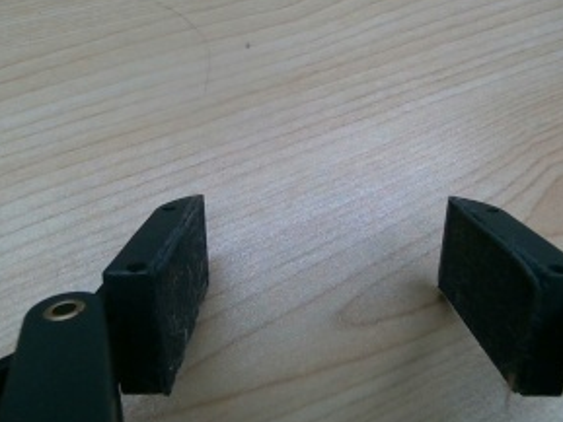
Tell me how far into the scene the point at (217, 214) sits, measured from the camera.
=> 14.3cm.
Which is the far one, the point at (302, 411) or the point at (139, 32)?
=> The point at (139, 32).
The point at (357, 360) nearer to the lens than the point at (16, 96)? (yes/no)
=> Yes.
Tell me how far it is between the point at (16, 96) and the point at (82, 144).
=> 3.3cm.
Say the depth of the point at (82, 144).
=> 14.7cm.
From where this photo was taken, how far away is the point at (373, 409)?
=> 12.0cm.
Give the 3D distance separating the point at (139, 32) and the point at (357, 360).
=> 15.3cm.
Please determine how far apart the point at (302, 411) and the point at (217, 214) are.
=> 6.6cm.
